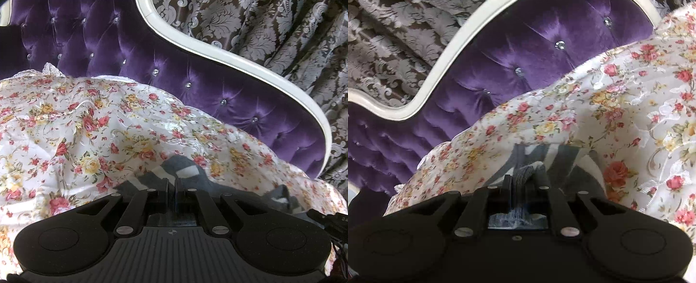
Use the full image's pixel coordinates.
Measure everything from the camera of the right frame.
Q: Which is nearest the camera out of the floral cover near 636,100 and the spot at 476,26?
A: Pretty sure it's the floral cover near 636,100.
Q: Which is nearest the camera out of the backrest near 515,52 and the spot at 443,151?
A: Pretty sure it's the backrest near 515,52.
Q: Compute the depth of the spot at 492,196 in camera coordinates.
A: 9cm, roughly.
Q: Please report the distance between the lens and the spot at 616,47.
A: About 25cm.
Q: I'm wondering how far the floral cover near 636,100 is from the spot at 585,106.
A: Roughly 7cm in a straight line.
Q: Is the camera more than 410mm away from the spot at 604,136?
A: No.
